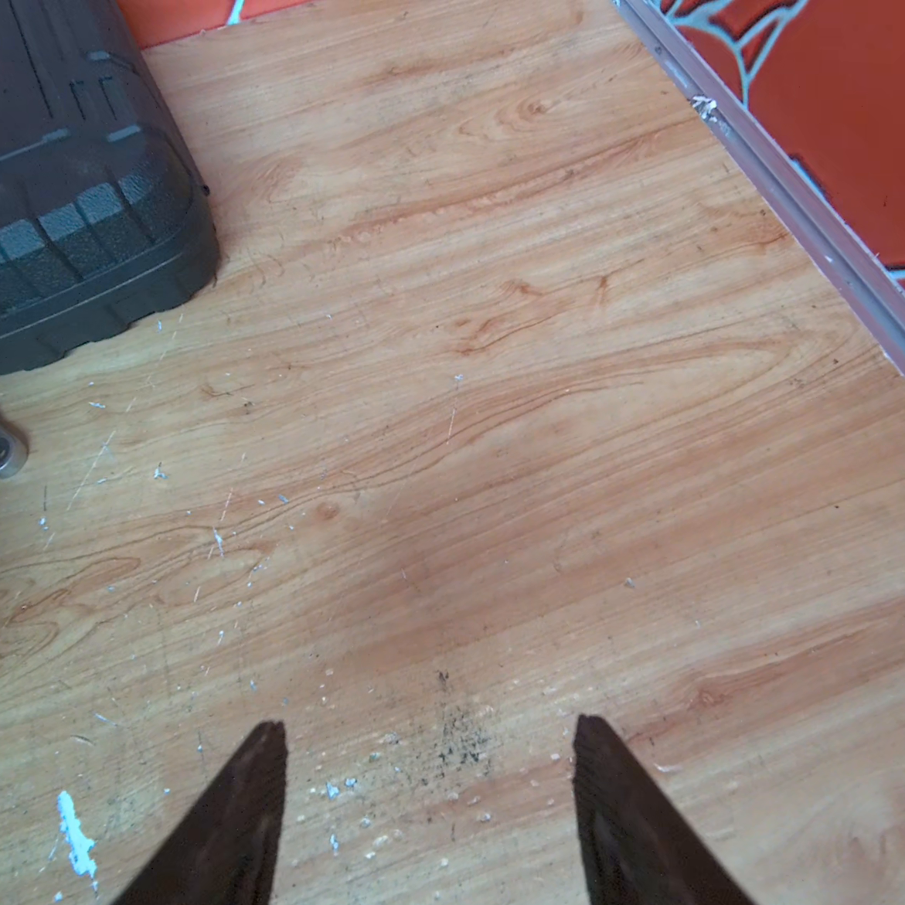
Question: Tell me whether the small metal wrench seen at (x=1, y=452) sits left of the fingers. Reply YES or NO.
Answer: YES.

Question: Approach-axis distance from fingertips to the small metal wrench seen at (x=1, y=452), please. No need to be exact.
Answer: The small metal wrench seen at (x=1, y=452): 15cm.

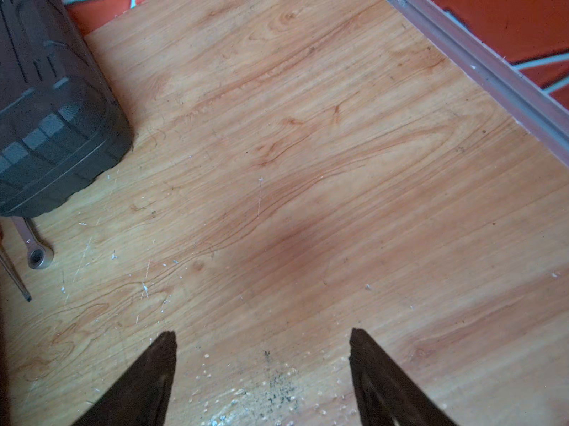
Question: Tell me whether the black case seen at (x=30, y=129) sits left of the fingers. Reply YES or NO.
Answer: YES.

Question: Approach-axis distance from fingertips to the small wrench seen at (x=40, y=253), please. No need to be exact.
Answer: The small wrench seen at (x=40, y=253): 11cm.

